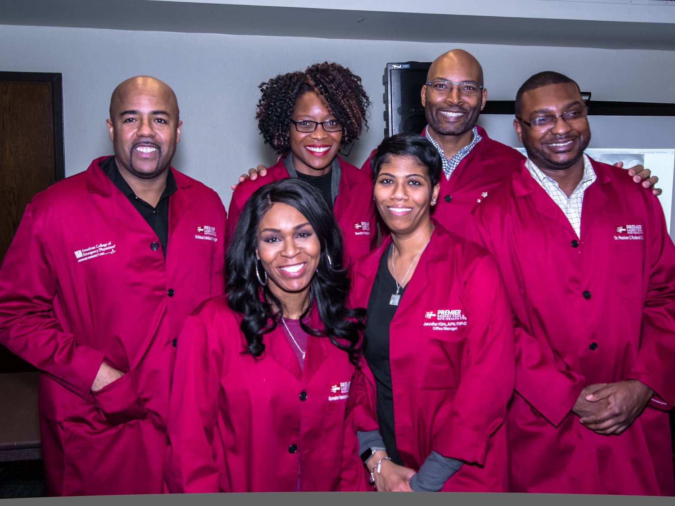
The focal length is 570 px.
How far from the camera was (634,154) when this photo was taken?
5.00 m

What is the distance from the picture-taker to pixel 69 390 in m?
2.07

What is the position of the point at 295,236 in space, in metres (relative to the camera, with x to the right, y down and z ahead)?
(-0.14, -0.05, 1.85)

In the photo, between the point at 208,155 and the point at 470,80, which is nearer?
the point at 470,80

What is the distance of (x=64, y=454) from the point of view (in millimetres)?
2069

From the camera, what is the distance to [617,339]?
82.1 inches

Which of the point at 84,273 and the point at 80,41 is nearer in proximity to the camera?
the point at 84,273

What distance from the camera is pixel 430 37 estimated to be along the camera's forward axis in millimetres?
4520

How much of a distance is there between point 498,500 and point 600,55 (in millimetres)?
5270

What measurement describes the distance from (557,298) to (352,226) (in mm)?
957

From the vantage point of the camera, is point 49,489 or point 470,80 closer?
point 49,489

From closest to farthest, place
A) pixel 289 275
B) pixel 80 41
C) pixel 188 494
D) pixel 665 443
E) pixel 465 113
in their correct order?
pixel 188 494
pixel 289 275
pixel 665 443
pixel 465 113
pixel 80 41

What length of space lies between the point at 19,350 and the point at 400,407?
1334 millimetres

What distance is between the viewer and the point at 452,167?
2.67 meters

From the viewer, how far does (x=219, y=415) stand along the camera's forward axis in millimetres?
1740

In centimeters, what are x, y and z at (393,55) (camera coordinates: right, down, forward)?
(46, -161, 463)

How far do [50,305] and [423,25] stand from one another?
327 cm

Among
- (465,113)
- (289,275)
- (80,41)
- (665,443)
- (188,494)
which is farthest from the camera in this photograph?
(80,41)

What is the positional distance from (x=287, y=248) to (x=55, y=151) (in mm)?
3300

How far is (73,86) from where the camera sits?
4334 millimetres

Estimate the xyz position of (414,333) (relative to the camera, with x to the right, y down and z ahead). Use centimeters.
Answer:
(25, 26, 182)

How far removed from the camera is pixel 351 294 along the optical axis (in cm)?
204

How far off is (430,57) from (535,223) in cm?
298
